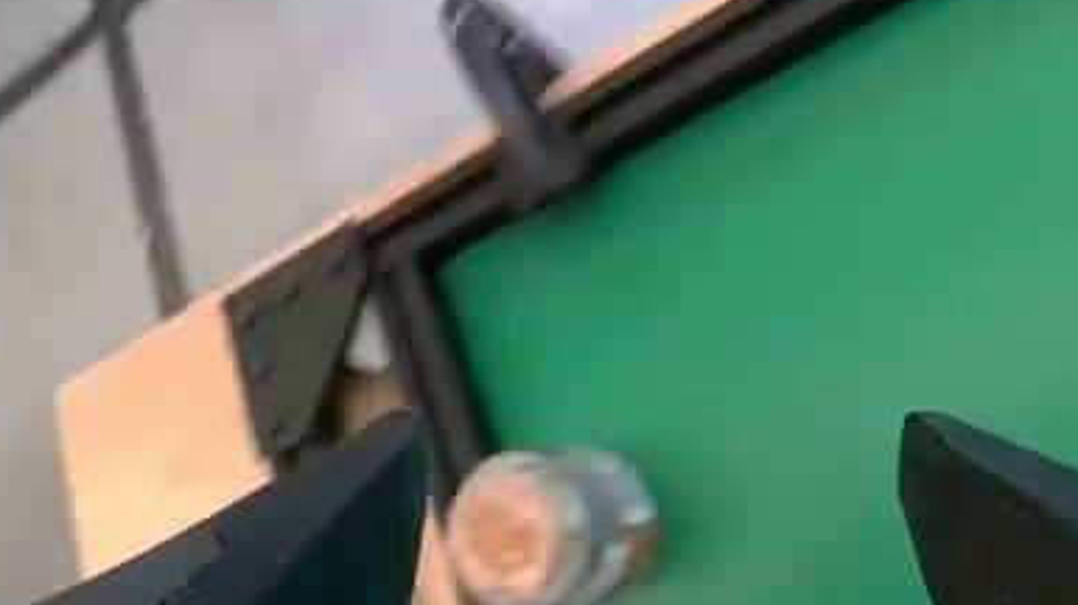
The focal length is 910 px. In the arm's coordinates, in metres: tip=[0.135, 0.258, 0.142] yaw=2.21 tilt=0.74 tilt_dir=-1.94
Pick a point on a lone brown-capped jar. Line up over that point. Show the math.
Lone brown-capped jar: pixel (544, 530)
Going straight down, the gripper lands at: (841, 494)
Error right in the image ≈ -0.060 m
Error up in the image ≈ -0.008 m
Image right, in the arm's axes = (cos(yaw), sin(yaw)) = (cos(2.21), sin(2.21)) = (-0.597, 0.803)
Image up, in the arm's axes = (-sin(yaw), cos(yaw)) = (-0.803, -0.597)
Move = error right × image right + error up × image up = -0.060 × (-0.597, 0.803) + (-0.008) × (-0.803, -0.597) = (0.042, -0.043) m
New position = tip + move = (0.135, 0.258) + (0.042, -0.043) = (0.177, 0.215) m
Distance to move = √(0.042² + (-0.043)²) = 0.060 m
Lined up before the move (within 0.02 m)? 0.060 ≥ 0.02, so no
